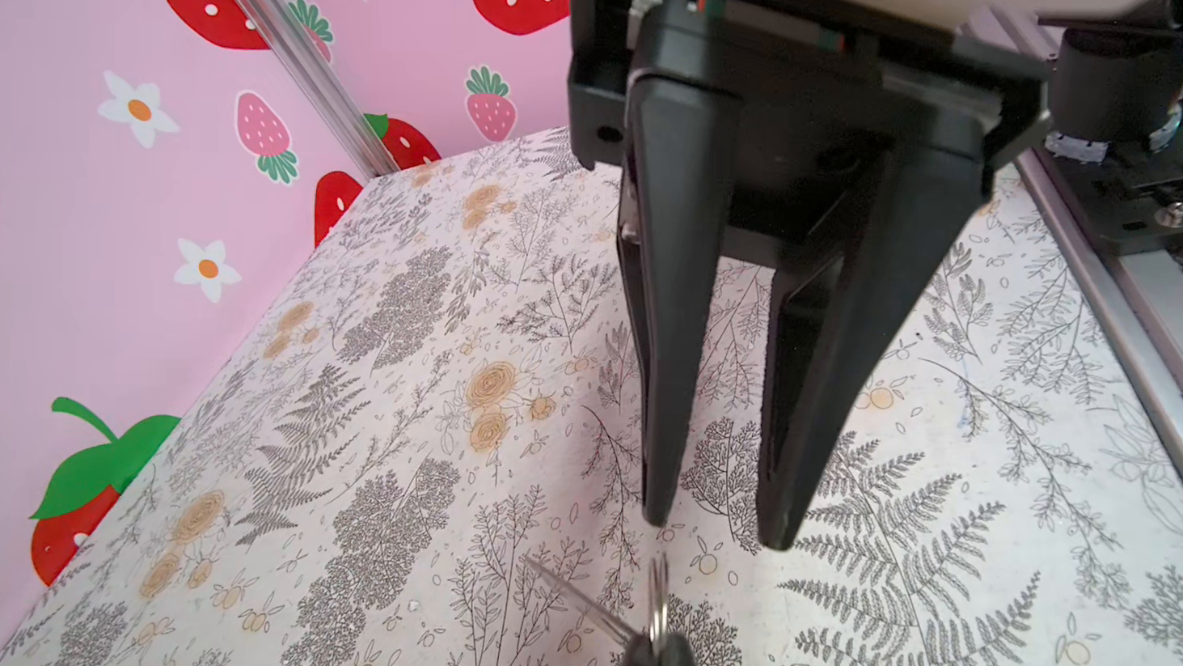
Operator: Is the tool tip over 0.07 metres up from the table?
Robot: Yes
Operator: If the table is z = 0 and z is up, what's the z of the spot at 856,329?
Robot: 0.169 metres
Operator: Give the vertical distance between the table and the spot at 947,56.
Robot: 0.195 metres
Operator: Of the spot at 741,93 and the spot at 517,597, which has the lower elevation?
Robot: The spot at 517,597
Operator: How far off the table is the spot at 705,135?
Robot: 0.204 metres
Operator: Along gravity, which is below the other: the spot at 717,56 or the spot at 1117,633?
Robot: The spot at 1117,633
